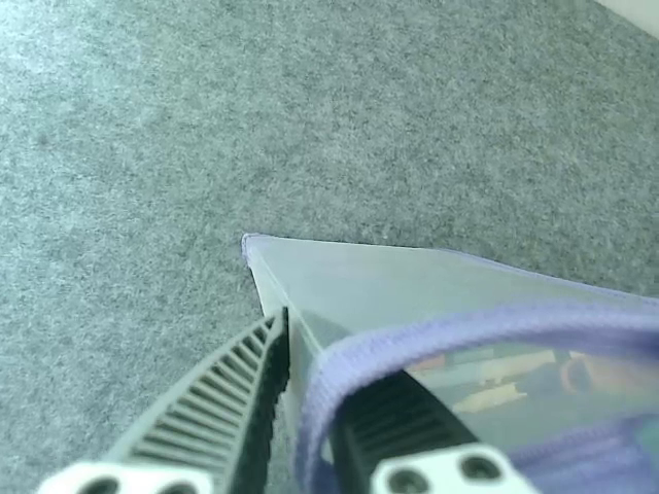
So which is further, the spot at (419, 114) or the spot at (247, 380)? Format: JSON Answer: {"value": "spot at (419, 114)"}
How far does the spot at (388, 160) sit from the spot at (247, 380) (m)? Format: JSON Answer: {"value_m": 0.236}
What's the distance from my viewpoint to the spot at (374, 151) (m)? Format: JSON Answer: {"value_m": 0.317}
Is the spot at (205, 432) farther from the camera than the spot at (388, 160), or is it the other way around? Format: JSON Answer: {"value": "spot at (388, 160)"}
What is the depth value of the spot at (227, 43) (m)? Format: JSON Answer: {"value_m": 0.310}
What's the camera depth reading for the spot at (464, 110) (m)? Format: JSON Answer: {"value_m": 0.341}
